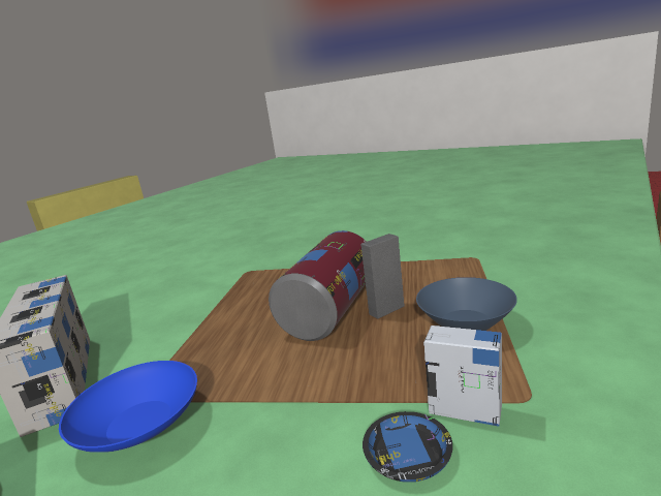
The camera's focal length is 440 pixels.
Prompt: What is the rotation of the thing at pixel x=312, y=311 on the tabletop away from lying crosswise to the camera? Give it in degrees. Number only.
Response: 68

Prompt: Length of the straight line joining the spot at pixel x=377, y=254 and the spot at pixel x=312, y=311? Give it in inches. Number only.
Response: 3.1

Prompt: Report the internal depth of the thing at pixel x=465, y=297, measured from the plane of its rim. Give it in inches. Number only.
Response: 0.9

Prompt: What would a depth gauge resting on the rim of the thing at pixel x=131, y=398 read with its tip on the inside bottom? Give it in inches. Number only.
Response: 0.8

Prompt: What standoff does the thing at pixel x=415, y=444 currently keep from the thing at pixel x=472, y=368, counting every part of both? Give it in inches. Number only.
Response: 0.3

